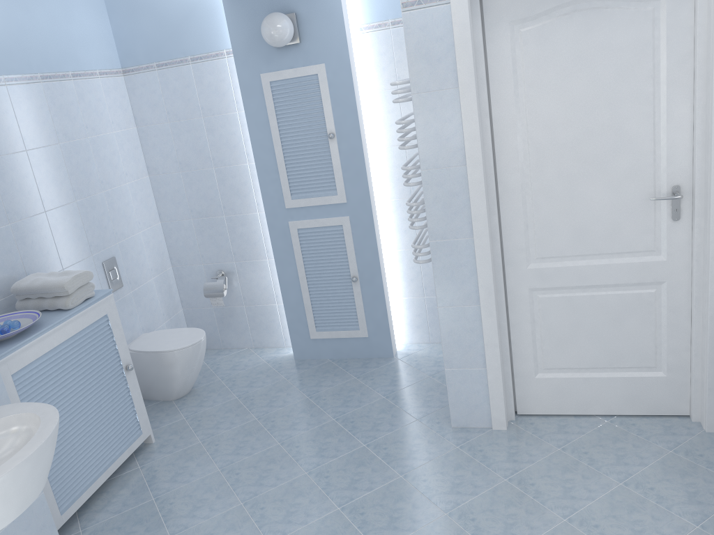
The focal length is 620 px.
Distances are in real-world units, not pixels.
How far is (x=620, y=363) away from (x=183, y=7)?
324 cm

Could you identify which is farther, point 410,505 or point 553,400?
point 553,400

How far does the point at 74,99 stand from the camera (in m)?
3.63

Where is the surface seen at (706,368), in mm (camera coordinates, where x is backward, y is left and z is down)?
(-2742, -1551, 447)

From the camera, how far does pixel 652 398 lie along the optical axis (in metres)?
2.97

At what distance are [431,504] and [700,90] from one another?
6.63 ft

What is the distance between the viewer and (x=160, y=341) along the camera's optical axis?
3883mm

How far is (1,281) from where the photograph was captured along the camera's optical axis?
3056mm

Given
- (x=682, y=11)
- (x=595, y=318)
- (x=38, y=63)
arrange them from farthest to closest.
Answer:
(x=38, y=63), (x=595, y=318), (x=682, y=11)

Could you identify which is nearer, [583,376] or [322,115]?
[583,376]

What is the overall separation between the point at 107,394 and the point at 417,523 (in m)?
1.68

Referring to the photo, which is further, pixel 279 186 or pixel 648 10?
pixel 279 186

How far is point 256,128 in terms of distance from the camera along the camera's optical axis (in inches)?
148

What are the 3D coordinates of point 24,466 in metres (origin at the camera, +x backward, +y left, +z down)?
(-1.87, 1.00, 0.60)

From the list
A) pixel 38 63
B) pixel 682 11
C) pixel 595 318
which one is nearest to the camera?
pixel 682 11

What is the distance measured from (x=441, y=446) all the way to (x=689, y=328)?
4.18ft

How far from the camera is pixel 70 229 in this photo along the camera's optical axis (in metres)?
3.53

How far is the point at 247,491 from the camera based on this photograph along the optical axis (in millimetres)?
2925

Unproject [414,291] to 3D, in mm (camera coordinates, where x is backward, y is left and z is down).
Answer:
(-4061, -378, 158)

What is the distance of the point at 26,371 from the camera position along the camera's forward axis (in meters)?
2.66

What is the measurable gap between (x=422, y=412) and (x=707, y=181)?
1768 millimetres

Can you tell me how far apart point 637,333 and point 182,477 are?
91.6 inches

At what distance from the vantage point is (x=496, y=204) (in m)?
2.83
